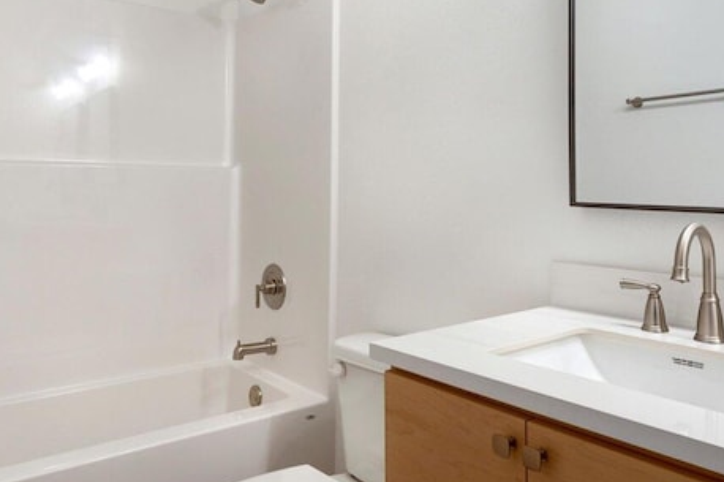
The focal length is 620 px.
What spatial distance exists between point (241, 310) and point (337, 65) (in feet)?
3.77

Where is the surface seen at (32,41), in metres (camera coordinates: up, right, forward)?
(0.70, -1.16, 2.19)

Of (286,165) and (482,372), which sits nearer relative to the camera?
(482,372)

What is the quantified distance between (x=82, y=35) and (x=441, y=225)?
1.55m

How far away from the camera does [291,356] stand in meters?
2.29

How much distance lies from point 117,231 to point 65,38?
2.38 ft

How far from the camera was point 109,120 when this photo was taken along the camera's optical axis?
2369 millimetres

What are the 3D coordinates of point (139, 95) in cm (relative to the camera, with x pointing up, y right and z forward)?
(57, -87, 244)

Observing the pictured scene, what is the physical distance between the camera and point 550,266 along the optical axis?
146 centimetres

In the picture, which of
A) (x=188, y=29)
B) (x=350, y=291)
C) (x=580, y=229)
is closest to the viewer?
(x=580, y=229)

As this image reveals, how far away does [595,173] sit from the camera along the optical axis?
4.43 feet

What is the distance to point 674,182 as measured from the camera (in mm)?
1220

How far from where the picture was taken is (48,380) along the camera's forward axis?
7.35 ft

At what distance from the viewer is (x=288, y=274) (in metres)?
2.31

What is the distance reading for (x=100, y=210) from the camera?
91.7 inches

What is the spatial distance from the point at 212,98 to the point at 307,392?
1.31m

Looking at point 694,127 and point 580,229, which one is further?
point 580,229

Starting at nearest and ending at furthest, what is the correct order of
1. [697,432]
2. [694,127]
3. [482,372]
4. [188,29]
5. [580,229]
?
[697,432]
[482,372]
[694,127]
[580,229]
[188,29]

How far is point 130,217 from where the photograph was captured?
7.87 feet

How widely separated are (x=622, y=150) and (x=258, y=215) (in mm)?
1561

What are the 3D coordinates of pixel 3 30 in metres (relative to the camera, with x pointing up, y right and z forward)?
(0.72, -1.23, 2.14)

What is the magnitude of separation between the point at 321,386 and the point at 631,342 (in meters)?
1.23
